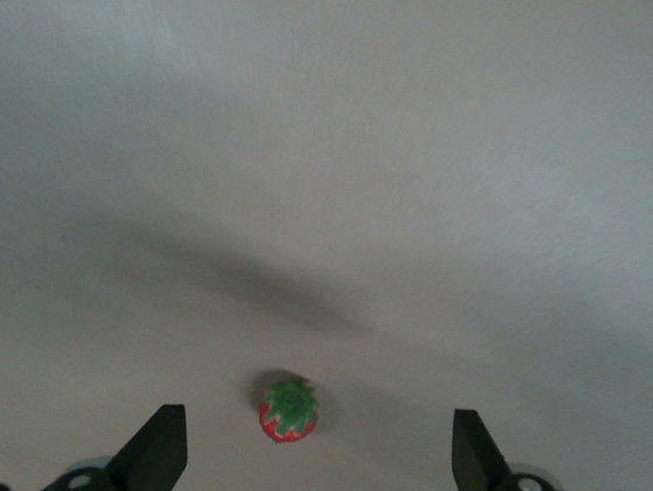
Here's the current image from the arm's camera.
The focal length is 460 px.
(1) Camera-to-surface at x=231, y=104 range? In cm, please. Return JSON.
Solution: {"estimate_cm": 22.0}
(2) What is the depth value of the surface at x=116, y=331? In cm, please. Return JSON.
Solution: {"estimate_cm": 24.3}
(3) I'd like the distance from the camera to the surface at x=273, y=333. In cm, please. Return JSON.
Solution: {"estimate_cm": 24.1}
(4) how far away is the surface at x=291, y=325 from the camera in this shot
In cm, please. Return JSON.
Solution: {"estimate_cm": 24.0}
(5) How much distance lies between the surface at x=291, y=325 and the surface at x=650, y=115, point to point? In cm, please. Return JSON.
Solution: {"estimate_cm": 20.7}
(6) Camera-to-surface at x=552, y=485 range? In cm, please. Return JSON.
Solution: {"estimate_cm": 10.1}
